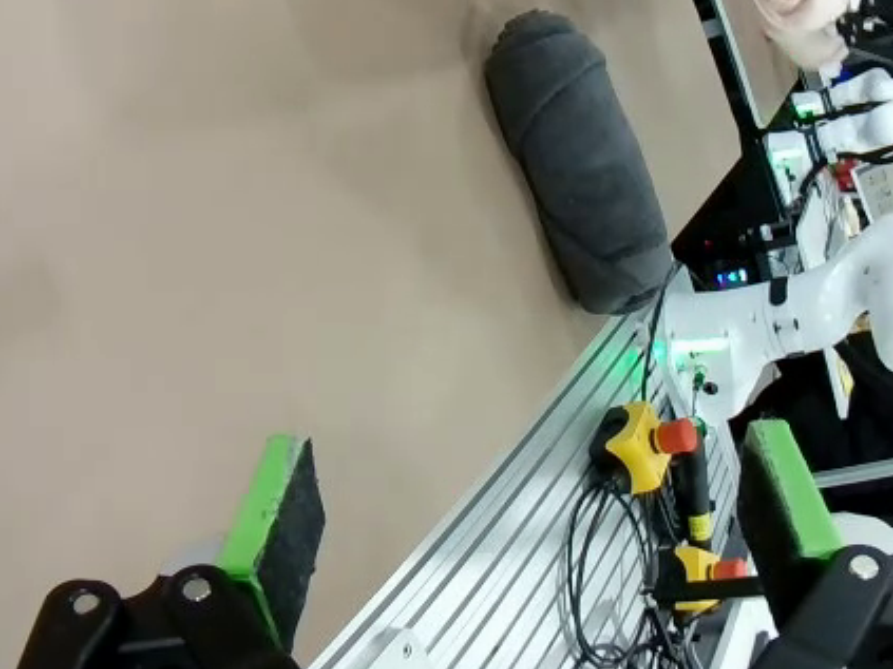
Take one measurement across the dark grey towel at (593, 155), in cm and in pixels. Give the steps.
Physical size ≈ 7.6 cm
Edge pixels: (529, 182), (634, 139)
Apparent size = √((634 − 529)² + (182 − 139)²) = 113 px
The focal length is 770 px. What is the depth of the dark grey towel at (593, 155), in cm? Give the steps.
Depth = focal length × physical size / apparent size = 770 × 7.6 / 113 = 51.8 cm
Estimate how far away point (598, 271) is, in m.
0.50
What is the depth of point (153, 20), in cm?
28.3
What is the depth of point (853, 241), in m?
0.98
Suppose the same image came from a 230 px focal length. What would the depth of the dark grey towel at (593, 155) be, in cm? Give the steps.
Depth = focal length × physical size / apparent size = 230 × 7.6 / 113 = 15.5 cm
